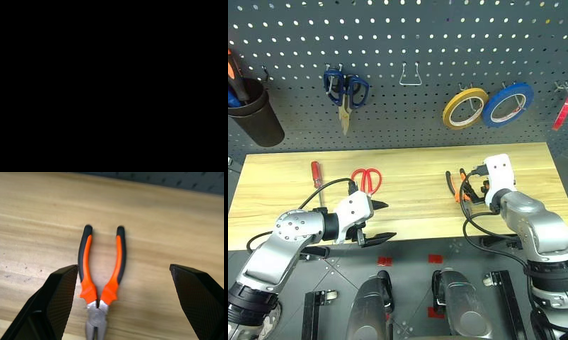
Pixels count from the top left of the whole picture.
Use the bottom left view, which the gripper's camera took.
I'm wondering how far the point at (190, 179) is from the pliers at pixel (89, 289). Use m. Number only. 0.225
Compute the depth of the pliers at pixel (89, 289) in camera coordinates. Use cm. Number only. 16.6
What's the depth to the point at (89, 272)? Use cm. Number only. 17.9
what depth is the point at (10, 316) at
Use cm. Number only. 16.6
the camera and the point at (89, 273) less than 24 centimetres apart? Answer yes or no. yes
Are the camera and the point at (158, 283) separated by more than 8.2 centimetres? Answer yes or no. yes
